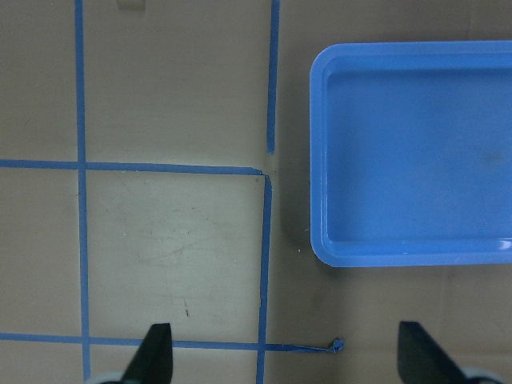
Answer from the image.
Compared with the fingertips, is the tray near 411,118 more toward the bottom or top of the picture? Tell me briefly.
The tray near 411,118 is closer to the top edge than the fingertips.

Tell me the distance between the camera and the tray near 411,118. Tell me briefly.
About 46.6 cm from the camera.

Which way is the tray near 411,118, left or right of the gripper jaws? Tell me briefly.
From what I can see, right.

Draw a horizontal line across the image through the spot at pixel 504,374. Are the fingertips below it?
No.

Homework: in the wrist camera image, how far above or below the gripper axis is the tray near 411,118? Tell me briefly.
It's 11.7 cm up.

